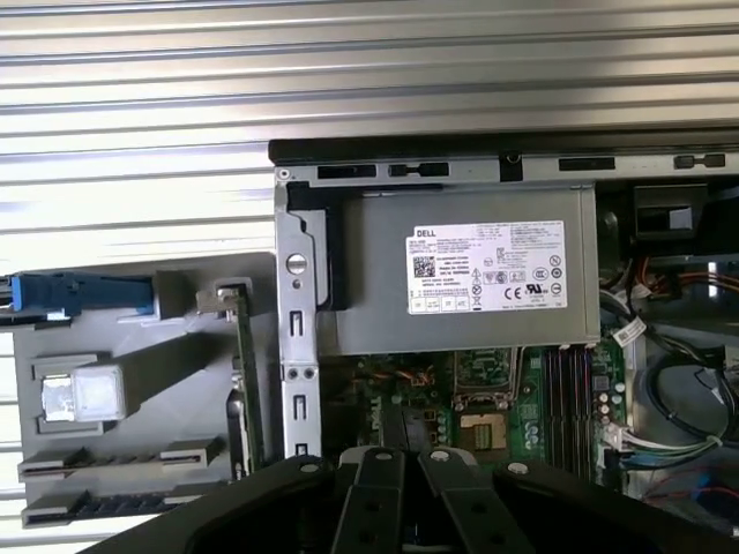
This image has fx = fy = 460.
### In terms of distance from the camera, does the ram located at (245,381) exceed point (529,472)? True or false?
true

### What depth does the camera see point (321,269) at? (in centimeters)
about 20.7 centimeters

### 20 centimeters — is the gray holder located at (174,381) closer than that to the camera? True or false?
false

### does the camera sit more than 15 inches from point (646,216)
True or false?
false

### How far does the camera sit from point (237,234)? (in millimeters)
about 374 millimeters

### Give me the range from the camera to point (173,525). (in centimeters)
about 8.4 centimeters

